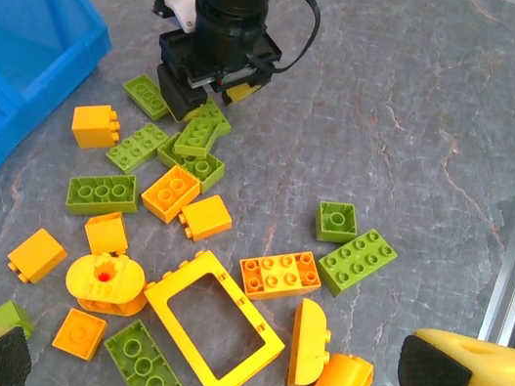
<question>Should a centred tool travel towards or away from the left side of the frame to grab the lime green plastic brick at (150, 377)?</question>
<answer>towards</answer>
<question>Should a rope on the lime green plastic brick at (150, 377) be pulled rightwards to centre it in the frame?</question>
<answer>yes</answer>
<question>From the camera's perspective, should a hand pushing the small square orange plastic brick at (82, 329) sideways away from the gripper start on its right or left side?</question>
<answer>right</answer>
